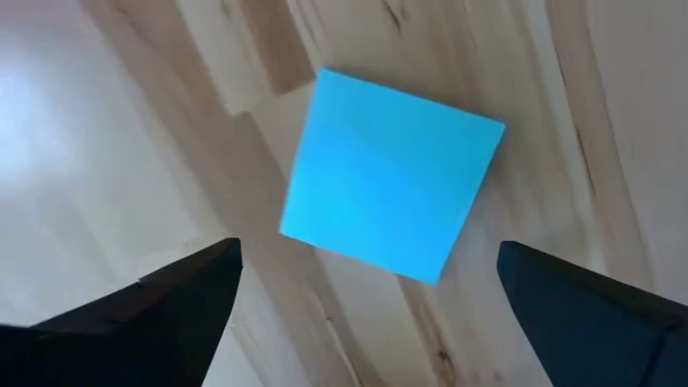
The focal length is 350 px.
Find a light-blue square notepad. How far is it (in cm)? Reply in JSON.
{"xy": [395, 154], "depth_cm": 14.5}
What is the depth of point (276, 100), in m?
0.153
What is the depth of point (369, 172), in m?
0.149
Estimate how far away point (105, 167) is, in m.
0.178
